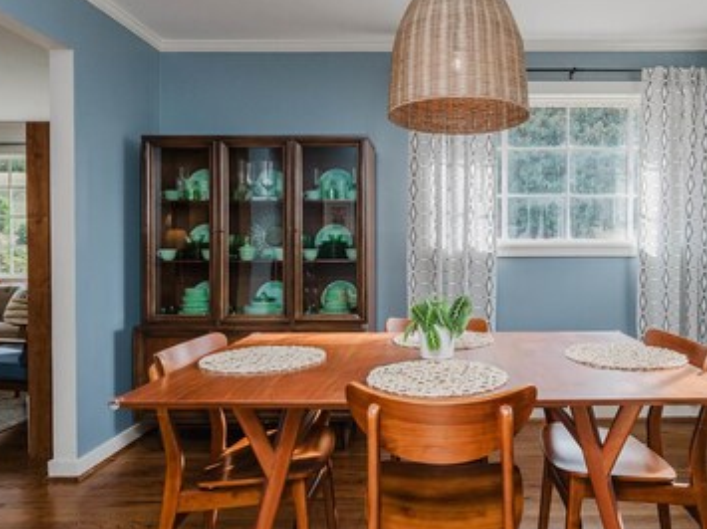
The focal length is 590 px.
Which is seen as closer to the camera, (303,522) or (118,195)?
(303,522)

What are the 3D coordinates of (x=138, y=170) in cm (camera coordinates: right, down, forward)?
(-123, -55, 375)

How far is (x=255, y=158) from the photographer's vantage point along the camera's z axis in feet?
12.1

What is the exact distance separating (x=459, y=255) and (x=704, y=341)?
1.62 meters

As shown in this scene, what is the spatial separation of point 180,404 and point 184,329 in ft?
6.99

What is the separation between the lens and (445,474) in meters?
1.65

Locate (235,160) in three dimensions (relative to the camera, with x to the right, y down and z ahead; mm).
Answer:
(-671, -615, 3716)

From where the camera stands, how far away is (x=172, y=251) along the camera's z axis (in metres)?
3.72

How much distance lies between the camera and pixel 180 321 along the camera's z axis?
3584 millimetres

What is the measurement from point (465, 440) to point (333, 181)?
2556 millimetres

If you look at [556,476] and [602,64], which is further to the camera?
[602,64]

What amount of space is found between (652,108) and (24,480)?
3967 mm

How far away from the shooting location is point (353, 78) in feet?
12.7

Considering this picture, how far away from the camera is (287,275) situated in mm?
3554

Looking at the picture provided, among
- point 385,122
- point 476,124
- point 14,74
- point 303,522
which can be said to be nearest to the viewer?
point 303,522

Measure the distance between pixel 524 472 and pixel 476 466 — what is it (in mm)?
1300

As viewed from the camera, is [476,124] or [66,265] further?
[66,265]

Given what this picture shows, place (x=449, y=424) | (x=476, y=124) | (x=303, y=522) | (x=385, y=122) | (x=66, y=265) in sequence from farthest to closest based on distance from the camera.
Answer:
(x=385, y=122), (x=66, y=265), (x=476, y=124), (x=303, y=522), (x=449, y=424)

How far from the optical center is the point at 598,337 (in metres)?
2.28

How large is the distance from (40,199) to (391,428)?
266cm

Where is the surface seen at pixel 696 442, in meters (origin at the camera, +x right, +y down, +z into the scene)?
(0.99, 0.52, 1.58)

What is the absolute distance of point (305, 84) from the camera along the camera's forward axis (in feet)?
12.9

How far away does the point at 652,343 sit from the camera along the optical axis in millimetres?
2056
